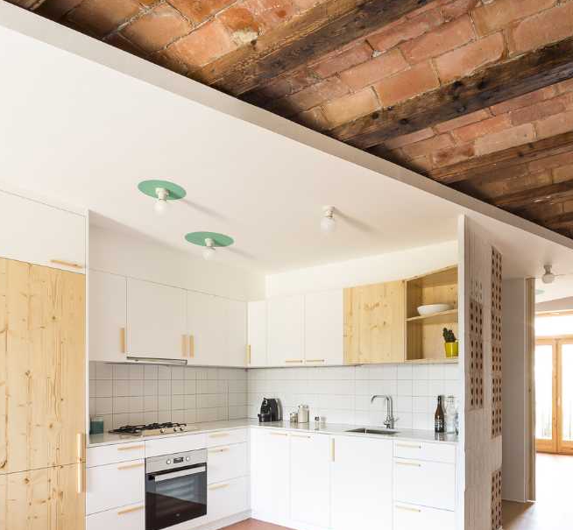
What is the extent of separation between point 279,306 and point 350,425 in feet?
4.39

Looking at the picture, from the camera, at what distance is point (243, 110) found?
2.35 metres

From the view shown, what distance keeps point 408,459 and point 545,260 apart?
2396 millimetres

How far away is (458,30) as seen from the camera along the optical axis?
1920mm

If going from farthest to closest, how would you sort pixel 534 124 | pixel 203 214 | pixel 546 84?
pixel 203 214
pixel 534 124
pixel 546 84

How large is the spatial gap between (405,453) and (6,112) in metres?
3.23

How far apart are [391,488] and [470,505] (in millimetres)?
583

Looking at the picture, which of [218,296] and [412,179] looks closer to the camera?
[412,179]

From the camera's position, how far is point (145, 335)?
14.6 feet

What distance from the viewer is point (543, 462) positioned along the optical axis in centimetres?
769

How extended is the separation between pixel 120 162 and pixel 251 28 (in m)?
1.26

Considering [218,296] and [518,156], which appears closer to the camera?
[518,156]

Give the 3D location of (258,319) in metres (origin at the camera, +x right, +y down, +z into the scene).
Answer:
(-0.27, 0.56, 5.42)

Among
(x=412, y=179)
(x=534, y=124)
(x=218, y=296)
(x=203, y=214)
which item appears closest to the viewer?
(x=534, y=124)

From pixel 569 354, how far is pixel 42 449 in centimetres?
819

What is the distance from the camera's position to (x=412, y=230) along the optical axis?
4.04 m

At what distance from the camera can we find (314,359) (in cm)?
490

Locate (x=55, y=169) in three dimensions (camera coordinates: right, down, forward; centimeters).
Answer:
(-128, -53, 311)

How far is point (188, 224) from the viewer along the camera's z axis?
406 cm

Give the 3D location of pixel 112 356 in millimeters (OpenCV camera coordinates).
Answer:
(-1329, 715, 4177)

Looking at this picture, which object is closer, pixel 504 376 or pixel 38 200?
pixel 38 200

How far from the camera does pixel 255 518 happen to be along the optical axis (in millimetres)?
4799

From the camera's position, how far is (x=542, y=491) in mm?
5852
